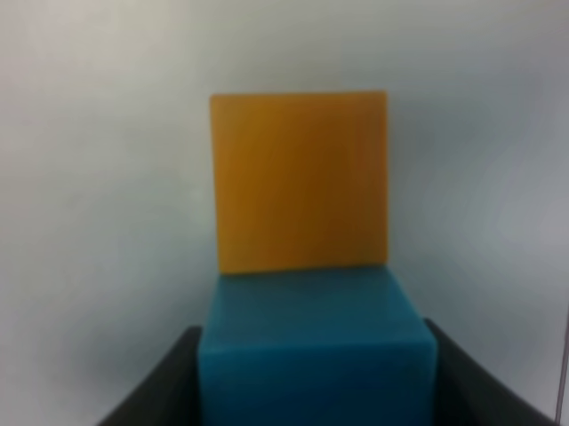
farther from viewpoint the orange block vs the teal-blue matte cube: The orange block
the orange block breadth: 0.043 m
3D dist the orange block at (300, 159) to the teal-blue matte cube at (329, 346): 0.050 m
